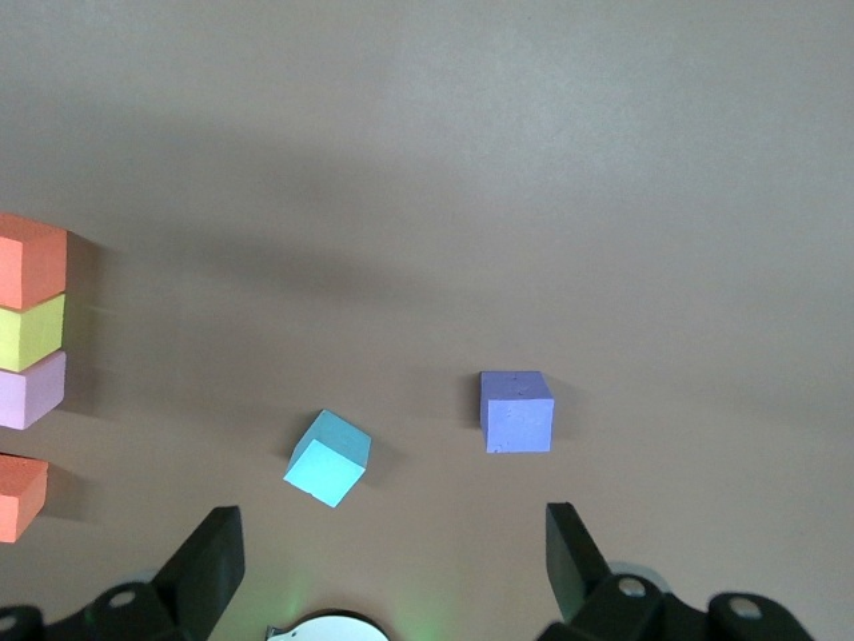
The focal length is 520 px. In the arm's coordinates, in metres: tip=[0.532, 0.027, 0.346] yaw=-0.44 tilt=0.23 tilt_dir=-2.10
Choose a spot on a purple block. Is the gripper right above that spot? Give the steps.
Purple block: at (517, 401)
Going straight down, the gripper lands at: (421, 259)
Offset right in the image ≈ 0.088 m
Offset up in the image ≈ -0.123 m
Image right, in the arm's axes = (cos(yaw), sin(yaw)) = (cos(-0.44), sin(-0.44)) = (0.905, -0.426)
Image up, in the arm's axes = (-sin(yaw), cos(yaw)) = (0.426, 0.905)
Move = offset right × image right + offset up × image up = 0.088 × (0.905, -0.426) + (-0.123) × (0.426, 0.905) = (0.027, -0.149) m
Target = tip + move = (0.532, 0.027) + (0.027, -0.149) = (0.559, -0.122) m
Distance to move = √(0.027² + (-0.149)²) = 0.151 m
Lined up (within 0.02 m)? 0.151 ≥ 0.02, so no
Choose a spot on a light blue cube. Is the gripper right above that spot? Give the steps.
Light blue cube: at (330, 457)
Going straight down, the gripper lands at: (421, 259)
Offset right in the image ≈ -0.092 m
Offset up in the image ≈ -0.183 m
Image right, in the arm's axes = (cos(yaw), sin(yaw)) = (cos(-0.44), sin(-0.44)) = (0.905, -0.426)
Image up, in the arm's axes = (-sin(yaw), cos(yaw)) = (0.426, 0.905)
Move = offset right × image right + offset up × image up = -0.092 × (0.905, -0.426) + (-0.183) × (0.426, 0.905) = (-0.161, -0.126) m
Target = tip + move = (0.532, 0.027) + (-0.161, -0.126) = (0.371, -0.099) m
Distance to move = √((-0.161)² + (-0.126)²) = 0.204 m
Lined up (within 0.02 m)? 0.204 ≥ 0.02, so no
